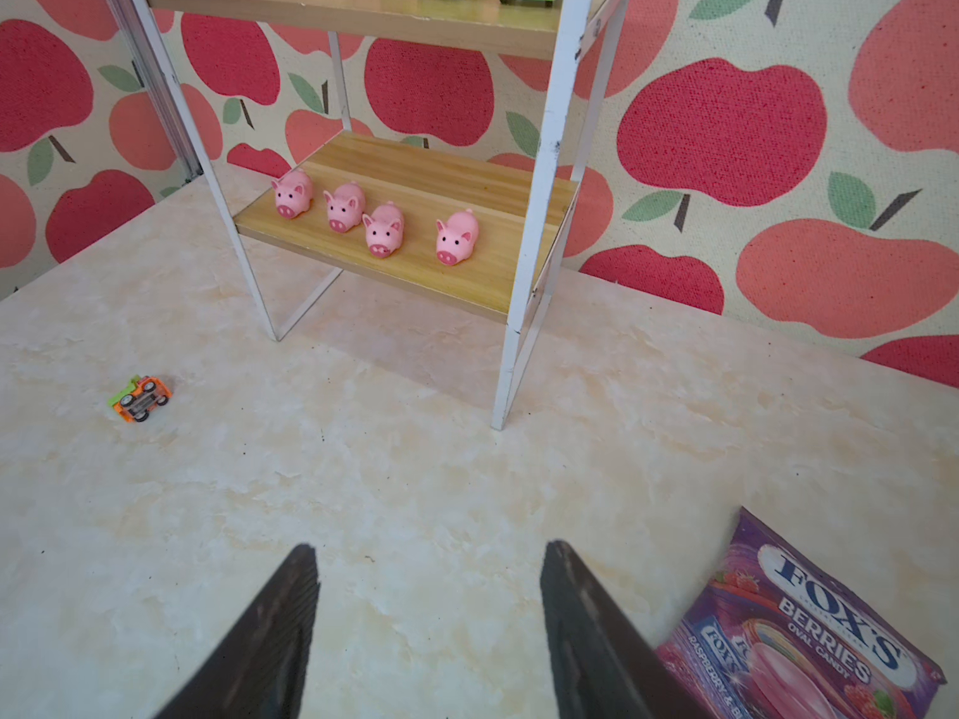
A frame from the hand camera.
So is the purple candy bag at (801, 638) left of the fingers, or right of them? right
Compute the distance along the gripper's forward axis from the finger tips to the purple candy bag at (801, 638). 0.105m
